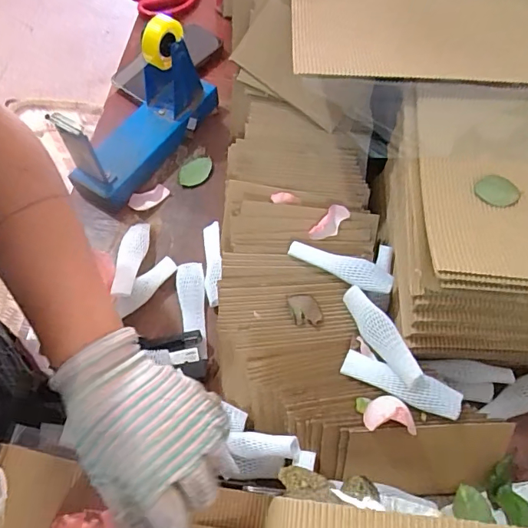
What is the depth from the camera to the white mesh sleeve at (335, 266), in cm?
42.0
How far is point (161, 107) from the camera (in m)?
0.465
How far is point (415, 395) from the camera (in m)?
0.364
